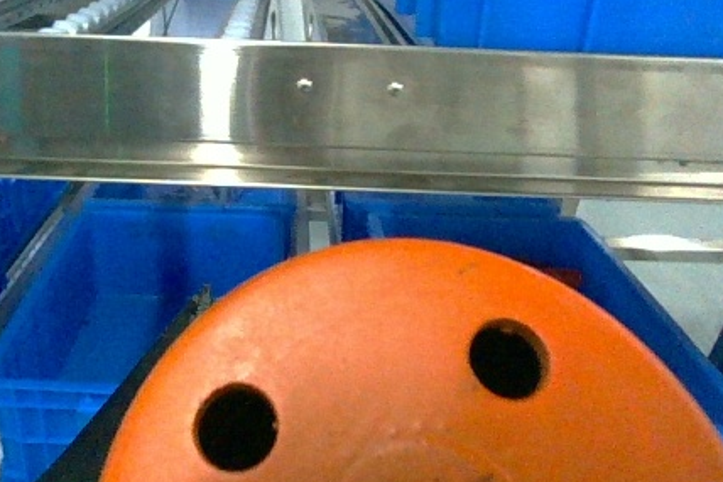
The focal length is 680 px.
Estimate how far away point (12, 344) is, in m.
0.760
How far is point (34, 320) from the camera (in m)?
0.836
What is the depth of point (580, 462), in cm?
6.6
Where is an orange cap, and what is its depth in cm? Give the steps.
Position in the image: (428, 408)
Edge pixels: (134, 398), (693, 398)
Size in pixels = 693 − 134 = 559 px
Physical size ≈ 5.9 cm
Distance = focal length × physical size / size in pixels = 680 × 5.9 / 559 = 7.2 cm
